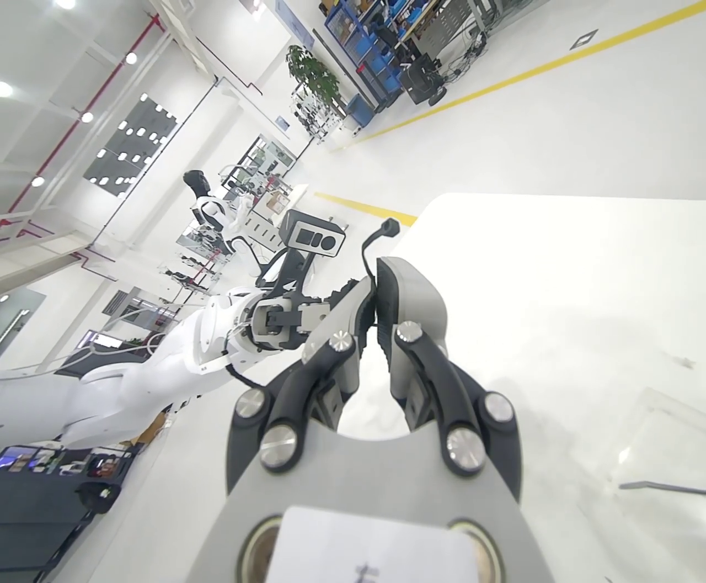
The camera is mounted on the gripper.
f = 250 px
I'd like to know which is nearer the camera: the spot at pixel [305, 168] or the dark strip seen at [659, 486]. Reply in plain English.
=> In this photo, of the spot at pixel [305, 168] and the dark strip seen at [659, 486], the one closer to the camera is the dark strip seen at [659, 486].
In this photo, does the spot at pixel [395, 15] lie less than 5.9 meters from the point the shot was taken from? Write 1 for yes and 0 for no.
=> 1
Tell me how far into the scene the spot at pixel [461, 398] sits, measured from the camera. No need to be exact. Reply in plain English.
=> From the viewpoint of this photo, the spot at pixel [461, 398] is 7 centimeters away.
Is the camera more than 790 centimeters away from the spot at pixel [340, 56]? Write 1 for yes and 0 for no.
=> 0
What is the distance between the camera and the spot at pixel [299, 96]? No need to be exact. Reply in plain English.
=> The camera is separated from the spot at pixel [299, 96] by 525 centimeters.
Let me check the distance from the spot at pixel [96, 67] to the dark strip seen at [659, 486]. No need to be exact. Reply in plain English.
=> The dark strip seen at [659, 486] lies at a distance from the spot at pixel [96, 67] of about 752 centimeters.
